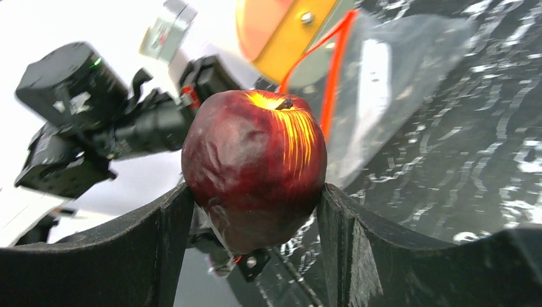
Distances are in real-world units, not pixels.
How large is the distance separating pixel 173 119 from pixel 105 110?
0.186 ft

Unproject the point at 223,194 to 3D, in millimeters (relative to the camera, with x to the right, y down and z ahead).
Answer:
(-20, 16, 116)

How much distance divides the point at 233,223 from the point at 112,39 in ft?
1.949

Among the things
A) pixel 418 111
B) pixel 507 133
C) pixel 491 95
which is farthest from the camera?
pixel 418 111

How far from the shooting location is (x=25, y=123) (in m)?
0.545

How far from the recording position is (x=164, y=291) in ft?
0.326

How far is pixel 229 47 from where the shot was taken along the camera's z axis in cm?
47.3

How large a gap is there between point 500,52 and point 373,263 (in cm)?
44.7

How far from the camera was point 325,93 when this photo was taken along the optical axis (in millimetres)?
552

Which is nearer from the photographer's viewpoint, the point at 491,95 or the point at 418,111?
the point at 491,95

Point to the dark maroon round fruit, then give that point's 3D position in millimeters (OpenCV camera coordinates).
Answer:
(255, 166), at (-6, 4, 111)

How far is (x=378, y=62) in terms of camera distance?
19.52 inches

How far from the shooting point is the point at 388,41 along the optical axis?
496 mm

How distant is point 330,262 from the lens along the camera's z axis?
116mm

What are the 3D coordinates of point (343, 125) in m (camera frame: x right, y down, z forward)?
(0.130, -0.055, 0.501)

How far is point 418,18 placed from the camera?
47.1cm

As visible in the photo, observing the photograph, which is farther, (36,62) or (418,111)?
(418,111)

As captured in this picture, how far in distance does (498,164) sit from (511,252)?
0.385 m
